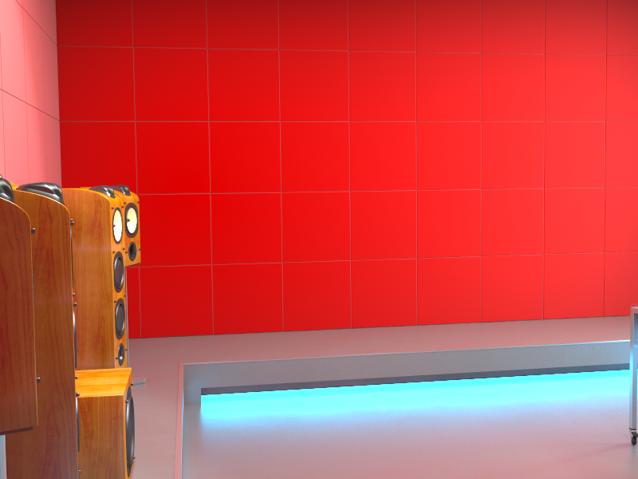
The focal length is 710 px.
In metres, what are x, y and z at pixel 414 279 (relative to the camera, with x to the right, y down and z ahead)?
(0.70, 0.30, 5.24)

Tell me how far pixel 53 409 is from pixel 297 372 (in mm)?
2748

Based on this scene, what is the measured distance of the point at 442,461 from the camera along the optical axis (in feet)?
10.9

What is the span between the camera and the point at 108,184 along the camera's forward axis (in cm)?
479

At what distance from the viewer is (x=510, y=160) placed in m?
5.31

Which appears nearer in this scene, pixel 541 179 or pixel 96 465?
pixel 96 465

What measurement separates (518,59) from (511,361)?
2243 mm

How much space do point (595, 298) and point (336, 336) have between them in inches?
83.3

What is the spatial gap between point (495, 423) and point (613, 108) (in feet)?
9.37

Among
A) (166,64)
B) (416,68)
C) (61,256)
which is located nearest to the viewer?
(61,256)

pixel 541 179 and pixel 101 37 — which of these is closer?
pixel 101 37

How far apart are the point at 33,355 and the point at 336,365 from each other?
330 centimetres

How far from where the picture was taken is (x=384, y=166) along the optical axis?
16.9 ft

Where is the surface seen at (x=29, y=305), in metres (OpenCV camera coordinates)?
(-0.47, 0.11, 1.14)

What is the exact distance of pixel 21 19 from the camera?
364 centimetres

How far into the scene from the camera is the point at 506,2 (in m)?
5.23

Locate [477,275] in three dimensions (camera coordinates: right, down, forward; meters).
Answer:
(1.18, 0.27, 5.33)

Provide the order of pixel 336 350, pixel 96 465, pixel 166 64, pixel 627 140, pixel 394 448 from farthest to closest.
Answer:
pixel 627 140
pixel 166 64
pixel 336 350
pixel 394 448
pixel 96 465

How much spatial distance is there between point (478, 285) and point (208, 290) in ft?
6.57

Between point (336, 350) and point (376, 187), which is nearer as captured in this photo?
point (336, 350)

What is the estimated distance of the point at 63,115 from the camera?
15.4ft

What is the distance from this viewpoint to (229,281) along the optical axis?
16.4 ft

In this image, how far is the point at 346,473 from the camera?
3196 mm
